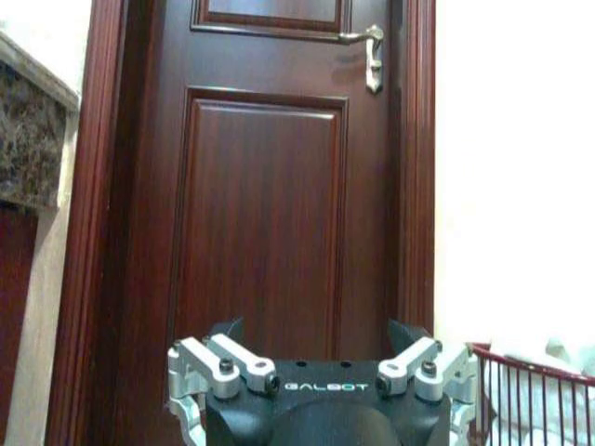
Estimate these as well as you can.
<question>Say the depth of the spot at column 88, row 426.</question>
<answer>25.2 in</answer>
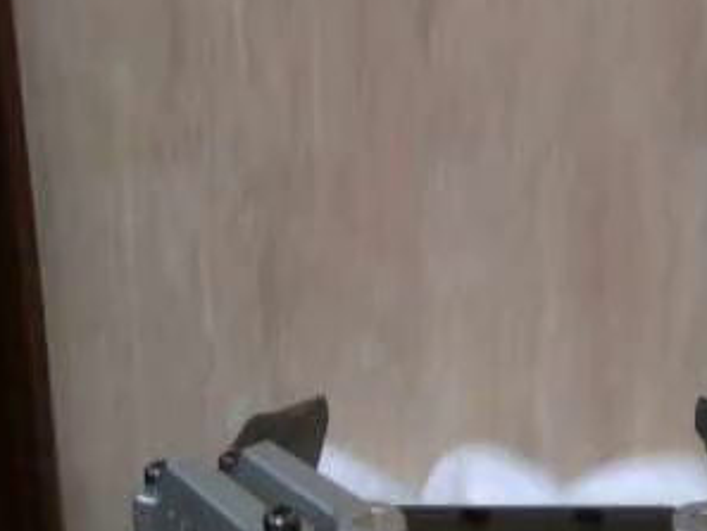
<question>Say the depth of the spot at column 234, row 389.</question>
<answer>17.7 in</answer>
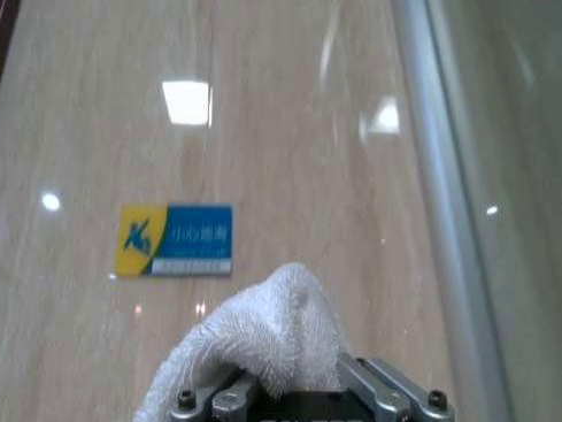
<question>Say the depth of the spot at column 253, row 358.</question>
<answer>5.6 in</answer>
